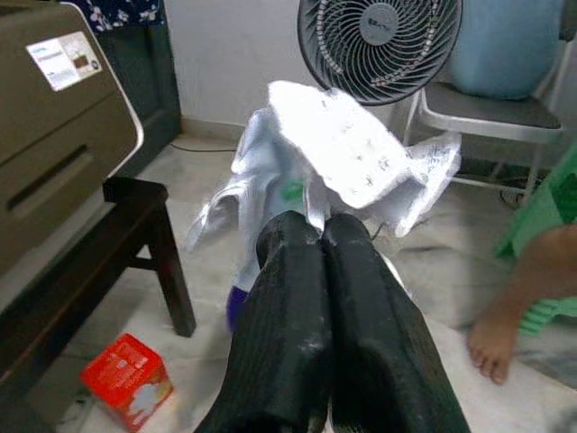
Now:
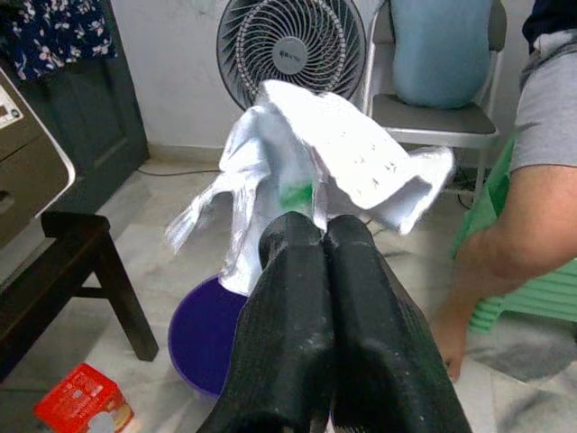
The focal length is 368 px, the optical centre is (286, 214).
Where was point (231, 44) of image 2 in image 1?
[315, 9]
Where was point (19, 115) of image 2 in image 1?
[98, 68]
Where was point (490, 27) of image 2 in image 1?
[564, 14]
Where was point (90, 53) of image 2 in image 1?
[137, 18]
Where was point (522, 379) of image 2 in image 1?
[573, 387]
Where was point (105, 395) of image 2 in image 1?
[150, 368]
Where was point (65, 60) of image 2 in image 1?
[112, 24]
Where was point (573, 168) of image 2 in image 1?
out of view
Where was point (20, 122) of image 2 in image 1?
[98, 74]
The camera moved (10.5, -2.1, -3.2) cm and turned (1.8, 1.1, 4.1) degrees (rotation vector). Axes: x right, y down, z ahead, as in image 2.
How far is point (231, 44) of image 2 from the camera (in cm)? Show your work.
Same point in image 1: (315, 9)
Lens distortion: small
Without the rotation = (315, 9) rotated by (-1.8, -1.1, -4.1) degrees = (293, 23)
Shift in x = 293 - 231 = 62 px
Pixels from centre = 293 - 286 = 7 px
Depth = (focal length * move right - pixels from centre * move ahead) / shift = (368 * 10.5 - 7 * (-3.2)) / 62 = (3864 - (-22.4)) / 62 = 3886.4 / 62 = 62.7 cm
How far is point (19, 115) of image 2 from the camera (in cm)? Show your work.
Same point in image 1: (98, 68)
Lens distortion: small
Without the rotation = (98, 68) rotated by (-1.8, -1.1, -4.1) degrees = (82, 94)
Shift in x = 82 - 19 = 63 px
Pixels from centre = 82 - 286 = -204 px
Depth = (focal length * move right - pixels from centre * move ahead) / shift = (368 * 10.5 - (-204) * (-3.2)) / 63 = (3864 - 652.8) / 63 = 3211.2 / 63 = 51.0 cm
